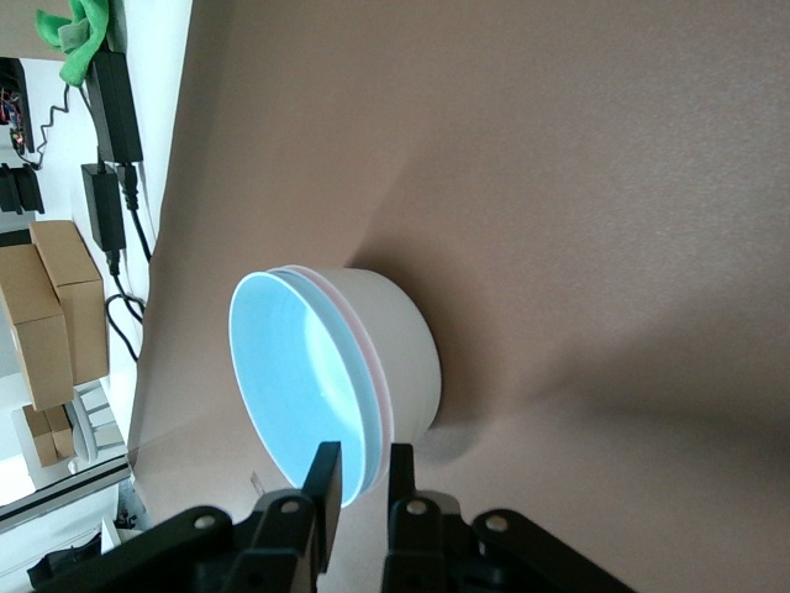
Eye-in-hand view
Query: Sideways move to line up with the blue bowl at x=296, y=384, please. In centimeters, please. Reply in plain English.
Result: Lining my fingers up with the blue bowl at x=296, y=384 takes a sideways move of 5.0 centimeters left.
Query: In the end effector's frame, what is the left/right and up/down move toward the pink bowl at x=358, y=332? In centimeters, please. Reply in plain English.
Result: In the end effector's frame, pointing the fingers straight at the pink bowl at x=358, y=332 calls for a shift of 0.6 centimeters left and 4.0 centimeters up.
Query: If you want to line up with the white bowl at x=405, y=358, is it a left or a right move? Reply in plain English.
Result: Horizontally, the white bowl at x=405, y=358 is offset from the gripper to the right.
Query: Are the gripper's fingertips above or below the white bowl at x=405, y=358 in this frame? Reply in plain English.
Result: In the frame, the gripper's fingertips are below the white bowl at x=405, y=358.
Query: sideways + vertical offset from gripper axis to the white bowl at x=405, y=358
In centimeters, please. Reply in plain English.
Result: The in-plane displacement from the gripper axis to the white bowl at x=405, y=358 amounts to 1.5 centimeters right and 2.7 centimeters up.
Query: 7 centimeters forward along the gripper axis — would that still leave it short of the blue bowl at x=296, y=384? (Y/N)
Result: Y
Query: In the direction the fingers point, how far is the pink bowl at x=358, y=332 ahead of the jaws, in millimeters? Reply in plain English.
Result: Ignoring sideways offset, the pink bowl at x=358, y=332 is ahead of the fingertips along the gripper's axis by 45 millimeters.
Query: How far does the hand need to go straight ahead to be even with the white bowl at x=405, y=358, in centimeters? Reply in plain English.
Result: Along the tool axis, the white bowl at x=405, y=358 sits beyond the tool tip by 5.4 centimeters.
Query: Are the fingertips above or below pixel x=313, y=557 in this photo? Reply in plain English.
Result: In the photo, the fingertips are above pixel x=313, y=557.
